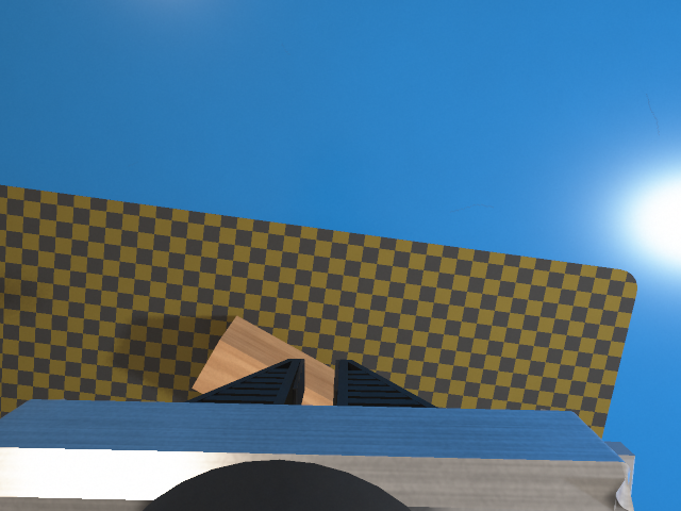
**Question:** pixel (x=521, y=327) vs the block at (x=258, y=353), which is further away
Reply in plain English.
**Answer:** I'd go with pixel (x=521, y=327).

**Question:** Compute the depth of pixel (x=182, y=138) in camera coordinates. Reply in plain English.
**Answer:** Somewhere near 25.1 cm.

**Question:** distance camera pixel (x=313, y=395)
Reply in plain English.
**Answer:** Pixel (x=313, y=395) sits about 23.1 cm away.

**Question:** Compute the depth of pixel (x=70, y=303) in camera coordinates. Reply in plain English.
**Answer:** About 26.4 cm from the camera.

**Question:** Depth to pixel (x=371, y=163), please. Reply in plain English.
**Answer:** Depth: 25.5 cm.

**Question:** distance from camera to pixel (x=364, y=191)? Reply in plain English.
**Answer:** That's 25.7 cm.

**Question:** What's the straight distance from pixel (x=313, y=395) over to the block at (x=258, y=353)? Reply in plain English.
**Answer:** approx 3.4 cm

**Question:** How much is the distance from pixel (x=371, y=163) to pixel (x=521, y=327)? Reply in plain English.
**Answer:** It's about 12.7 cm.

